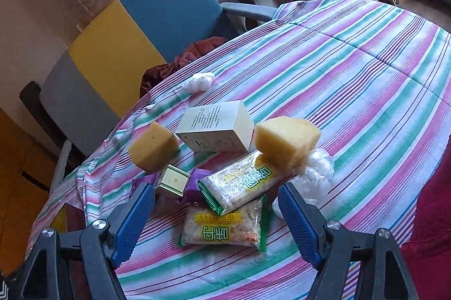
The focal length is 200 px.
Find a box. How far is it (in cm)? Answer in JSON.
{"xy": [222, 127], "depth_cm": 24.4}
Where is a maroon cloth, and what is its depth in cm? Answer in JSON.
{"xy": [199, 49], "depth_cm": 70.0}
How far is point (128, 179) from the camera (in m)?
0.354
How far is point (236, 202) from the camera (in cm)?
18.3
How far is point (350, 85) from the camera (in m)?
0.236
